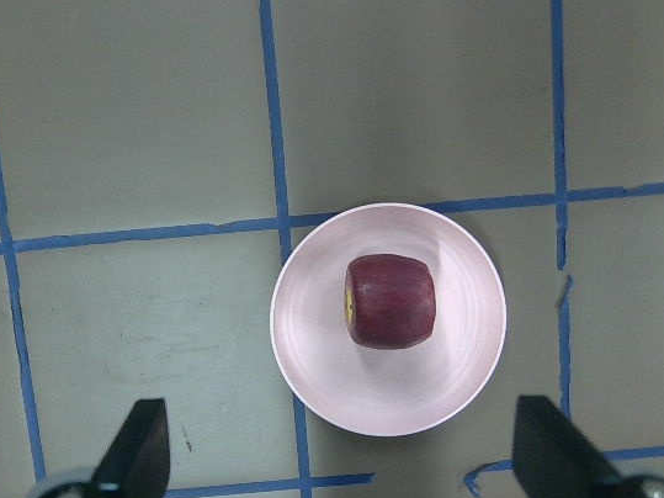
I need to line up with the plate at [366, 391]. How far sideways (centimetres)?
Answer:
4.1 centimetres right
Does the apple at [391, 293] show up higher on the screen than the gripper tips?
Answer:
Yes
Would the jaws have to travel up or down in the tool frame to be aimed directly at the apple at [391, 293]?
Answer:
Down
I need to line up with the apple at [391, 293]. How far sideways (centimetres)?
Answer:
5.1 centimetres right
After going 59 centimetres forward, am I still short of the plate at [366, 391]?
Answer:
No
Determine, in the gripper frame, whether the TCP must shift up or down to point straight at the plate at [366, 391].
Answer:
Down
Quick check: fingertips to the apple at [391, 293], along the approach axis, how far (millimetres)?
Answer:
264 millimetres
